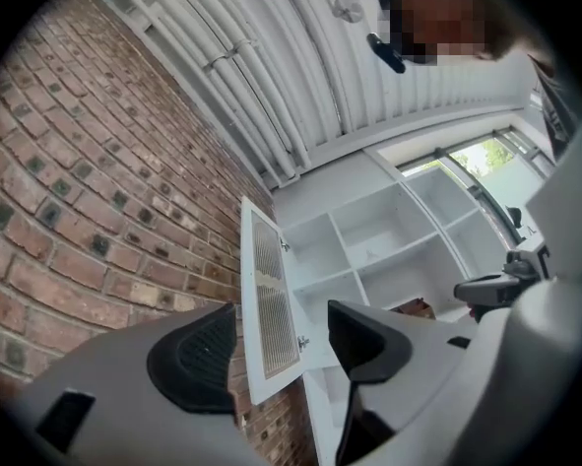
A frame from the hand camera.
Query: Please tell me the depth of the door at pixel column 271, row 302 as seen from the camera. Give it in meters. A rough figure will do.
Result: about 0.44 meters
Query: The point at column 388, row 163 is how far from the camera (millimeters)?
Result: about 1115 millimeters
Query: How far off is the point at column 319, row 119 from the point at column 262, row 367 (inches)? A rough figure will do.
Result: about 69 inches
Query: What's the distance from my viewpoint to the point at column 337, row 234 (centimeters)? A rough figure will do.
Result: about 65 centimeters
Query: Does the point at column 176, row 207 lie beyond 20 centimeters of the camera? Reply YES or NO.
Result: YES
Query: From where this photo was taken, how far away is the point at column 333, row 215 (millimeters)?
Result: about 755 millimeters
